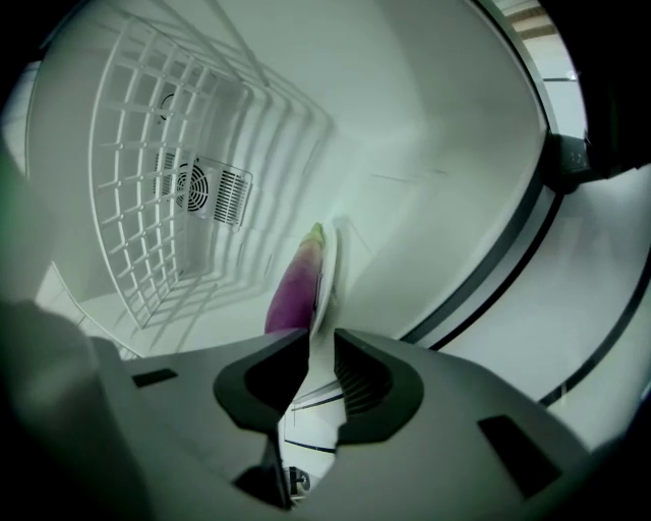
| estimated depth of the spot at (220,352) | 59 millimeters. |
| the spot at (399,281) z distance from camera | 94 millimeters. |
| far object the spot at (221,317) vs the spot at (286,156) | The spot at (221,317). |
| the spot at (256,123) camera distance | 170 millimeters. |
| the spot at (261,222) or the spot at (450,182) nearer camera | The spot at (450,182). |
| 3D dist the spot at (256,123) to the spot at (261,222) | 157 millimeters. |
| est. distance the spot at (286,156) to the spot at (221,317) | 296 millimeters. |
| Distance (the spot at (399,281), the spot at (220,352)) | 110 millimeters. |
